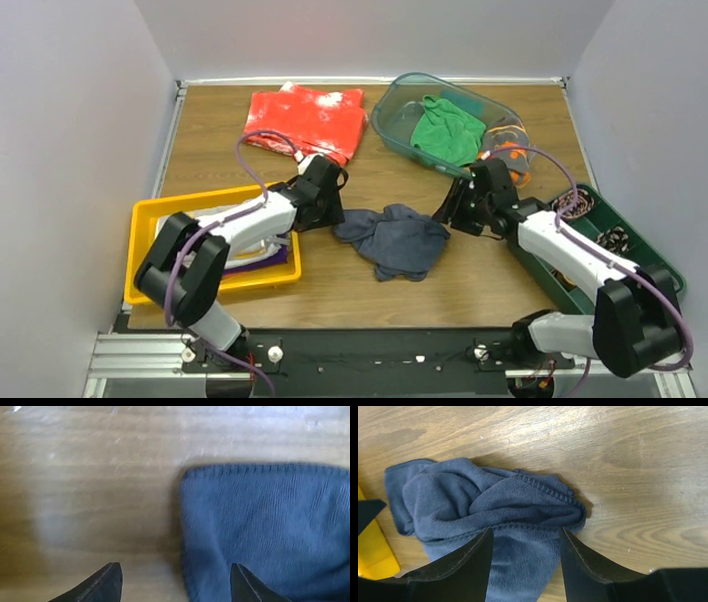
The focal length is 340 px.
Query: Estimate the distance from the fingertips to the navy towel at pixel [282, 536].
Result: 6.7 cm
